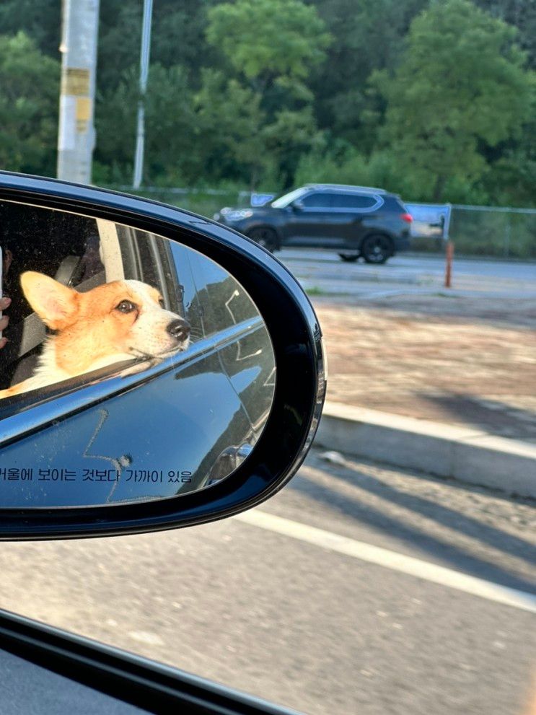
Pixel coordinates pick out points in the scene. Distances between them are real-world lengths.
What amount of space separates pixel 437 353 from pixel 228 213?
17.8 m

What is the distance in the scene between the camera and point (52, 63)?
39.4m

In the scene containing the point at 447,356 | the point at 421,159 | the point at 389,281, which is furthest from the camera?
the point at 421,159

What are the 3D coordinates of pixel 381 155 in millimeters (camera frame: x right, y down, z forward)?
(4661, -8260, 42750)

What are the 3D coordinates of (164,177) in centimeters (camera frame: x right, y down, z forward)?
(-393, -684, 3981)

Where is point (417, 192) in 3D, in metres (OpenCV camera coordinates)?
(5.87, -6.49, 41.09)

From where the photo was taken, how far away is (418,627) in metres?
3.14

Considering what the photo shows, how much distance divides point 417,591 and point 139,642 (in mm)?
1001

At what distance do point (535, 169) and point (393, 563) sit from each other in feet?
141

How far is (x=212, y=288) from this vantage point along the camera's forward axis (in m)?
1.36

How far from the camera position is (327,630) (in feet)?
10.1

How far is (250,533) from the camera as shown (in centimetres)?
398

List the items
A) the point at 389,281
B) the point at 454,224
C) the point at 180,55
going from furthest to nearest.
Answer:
1. the point at 180,55
2. the point at 454,224
3. the point at 389,281

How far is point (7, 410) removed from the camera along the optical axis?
1.27 m

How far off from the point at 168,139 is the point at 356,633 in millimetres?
37625

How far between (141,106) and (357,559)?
3526cm

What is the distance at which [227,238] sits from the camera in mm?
1315

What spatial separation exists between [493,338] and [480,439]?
462 cm

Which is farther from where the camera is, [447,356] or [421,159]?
[421,159]

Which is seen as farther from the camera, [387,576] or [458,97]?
[458,97]

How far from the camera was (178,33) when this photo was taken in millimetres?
49031

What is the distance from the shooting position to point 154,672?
6.20ft

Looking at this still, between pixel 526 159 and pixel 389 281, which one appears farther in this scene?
pixel 526 159
